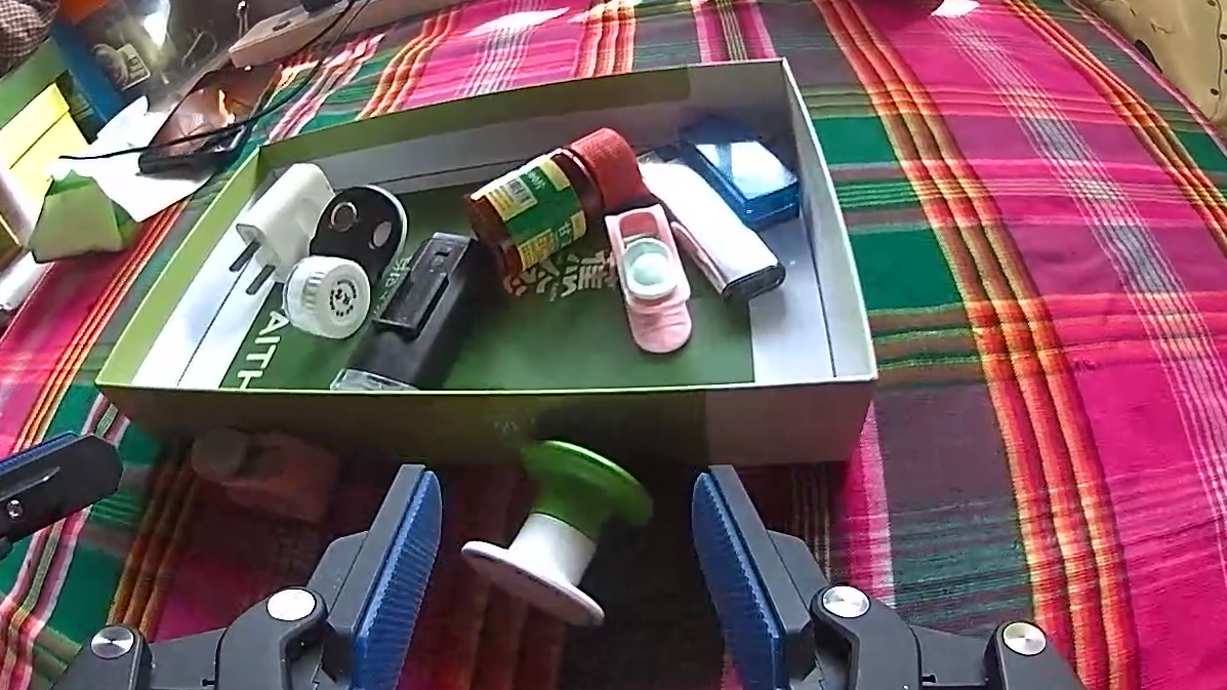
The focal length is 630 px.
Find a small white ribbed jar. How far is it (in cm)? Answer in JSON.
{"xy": [328, 297], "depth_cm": 20.1}
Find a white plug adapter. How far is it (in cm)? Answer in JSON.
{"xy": [282, 214], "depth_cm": 23.0}
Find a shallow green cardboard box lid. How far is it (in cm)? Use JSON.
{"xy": [789, 423], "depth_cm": 13.4}
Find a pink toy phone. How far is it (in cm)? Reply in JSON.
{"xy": [646, 275], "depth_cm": 17.1}
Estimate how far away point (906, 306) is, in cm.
17.2
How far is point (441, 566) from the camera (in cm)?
15.3
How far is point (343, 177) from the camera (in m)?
0.28
